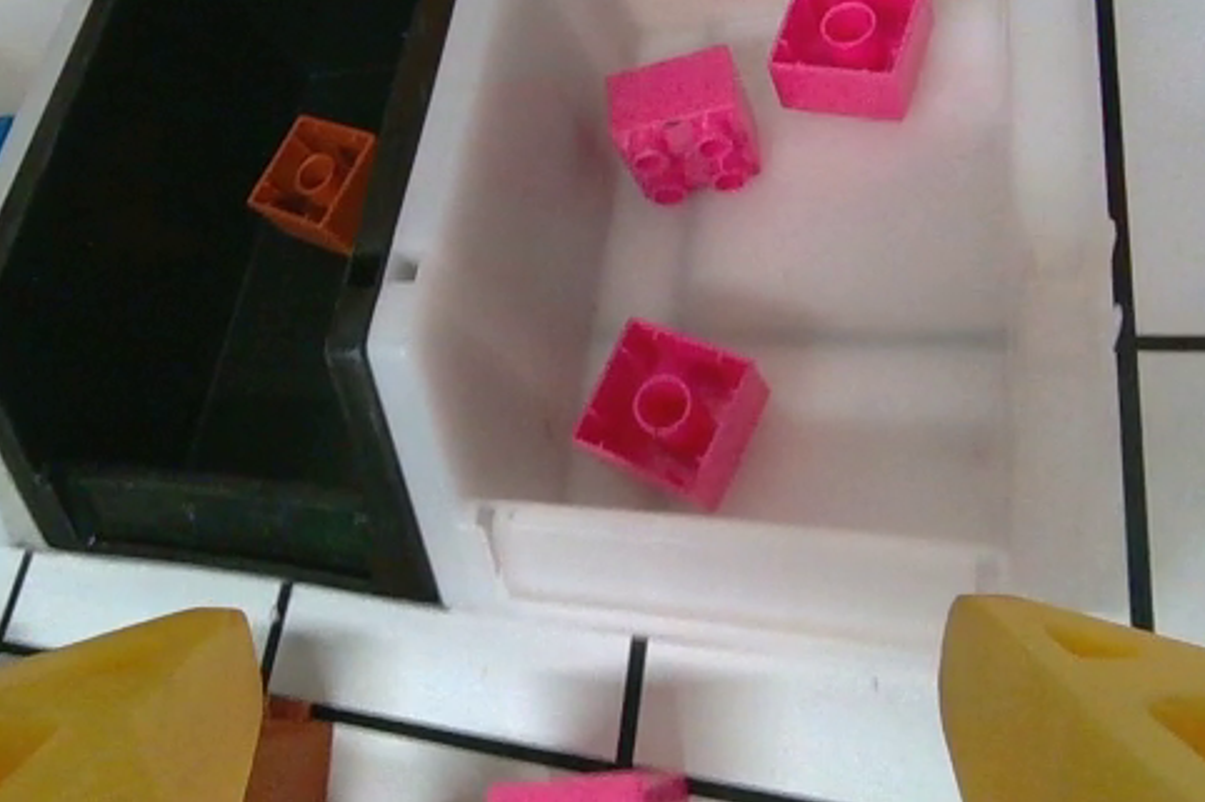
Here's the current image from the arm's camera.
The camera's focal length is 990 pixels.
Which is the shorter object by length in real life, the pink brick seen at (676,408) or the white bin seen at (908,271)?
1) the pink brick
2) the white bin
1
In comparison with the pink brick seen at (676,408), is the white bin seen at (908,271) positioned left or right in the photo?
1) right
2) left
1
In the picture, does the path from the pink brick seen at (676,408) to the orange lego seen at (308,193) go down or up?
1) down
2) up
2
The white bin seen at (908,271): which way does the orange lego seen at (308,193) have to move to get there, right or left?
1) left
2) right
2
